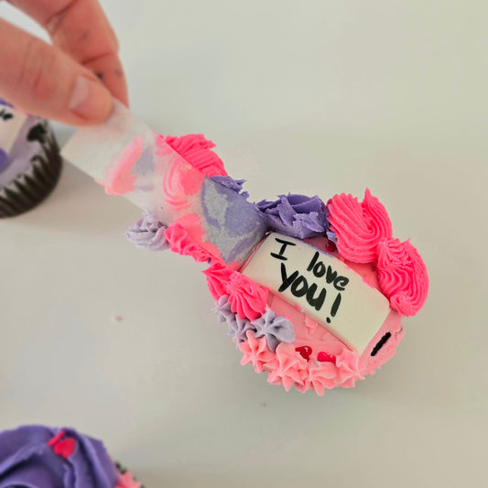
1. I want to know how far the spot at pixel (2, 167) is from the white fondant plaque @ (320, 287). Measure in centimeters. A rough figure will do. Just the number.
17
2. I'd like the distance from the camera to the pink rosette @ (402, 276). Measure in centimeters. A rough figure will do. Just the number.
26
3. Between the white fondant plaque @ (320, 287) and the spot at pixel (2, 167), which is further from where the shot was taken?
spot at pixel (2, 167)
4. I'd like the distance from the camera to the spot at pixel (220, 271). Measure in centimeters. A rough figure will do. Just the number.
26
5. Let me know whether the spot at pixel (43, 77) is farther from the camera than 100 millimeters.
yes
